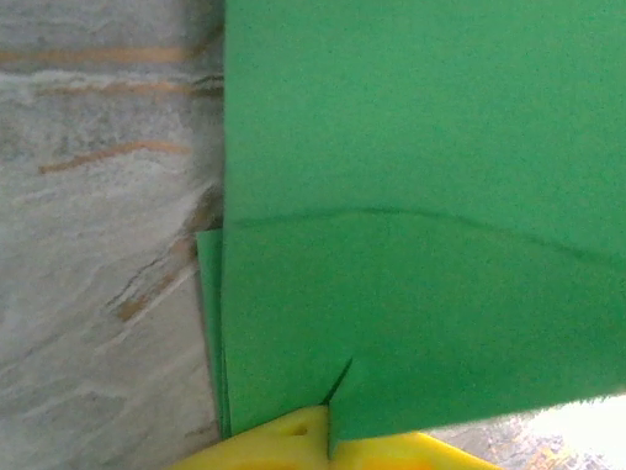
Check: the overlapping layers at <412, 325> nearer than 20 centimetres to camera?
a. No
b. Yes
b
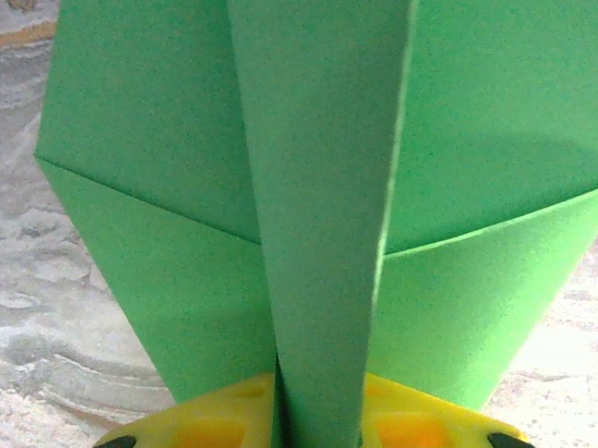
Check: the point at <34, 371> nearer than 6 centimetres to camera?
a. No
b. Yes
a
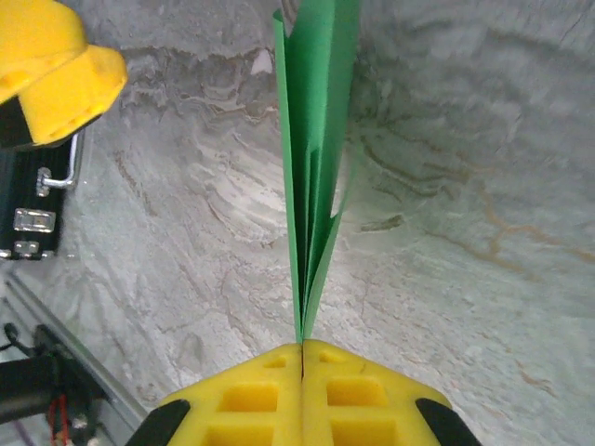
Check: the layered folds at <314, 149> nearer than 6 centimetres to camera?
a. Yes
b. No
b
